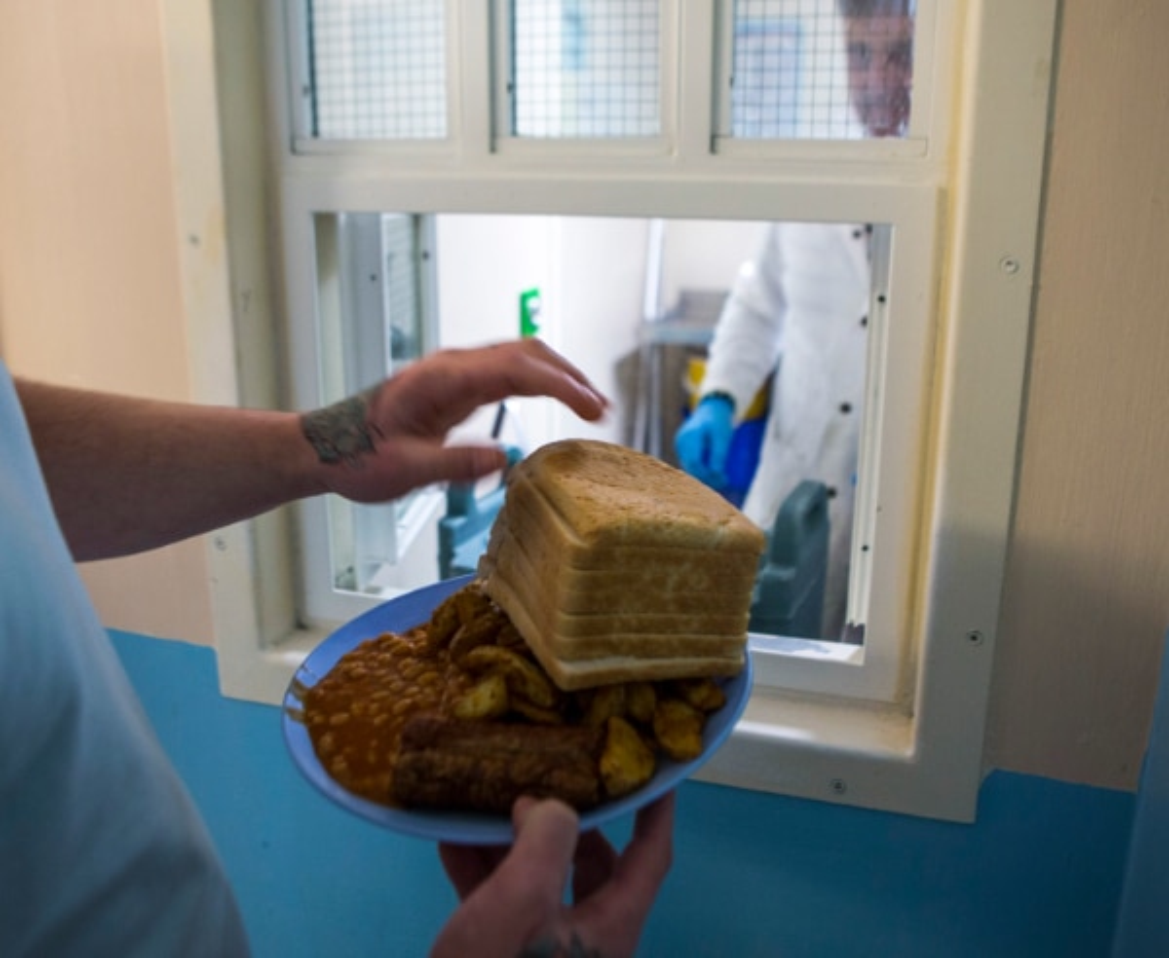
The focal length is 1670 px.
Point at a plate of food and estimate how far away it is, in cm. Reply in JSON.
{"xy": [532, 670], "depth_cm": 94.6}
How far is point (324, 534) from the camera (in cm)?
137.2
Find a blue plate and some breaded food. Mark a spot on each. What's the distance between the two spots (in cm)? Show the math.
Blue plate: at (462, 822), depth: about 89.1 cm
Breaded food: at (495, 764), depth: about 89.6 cm
Difference in the image plane: about 3.5 cm
Depth difference = 89.6 - 89.1 = 0.5 cm
Total distance = sqrt(difference in the image plane^2 + depth difference^2) = sqrt(3.5^2 + 0.5^2) = 3.5 cm
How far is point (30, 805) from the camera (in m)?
0.933
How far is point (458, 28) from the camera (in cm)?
123.0
